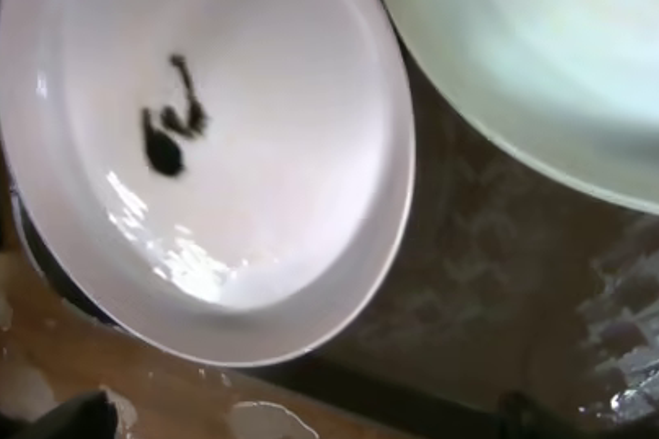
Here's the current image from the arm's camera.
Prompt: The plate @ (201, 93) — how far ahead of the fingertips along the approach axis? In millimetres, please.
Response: 138

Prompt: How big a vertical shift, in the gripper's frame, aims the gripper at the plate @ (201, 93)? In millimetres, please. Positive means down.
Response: -31

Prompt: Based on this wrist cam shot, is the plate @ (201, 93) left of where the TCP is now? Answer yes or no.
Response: yes

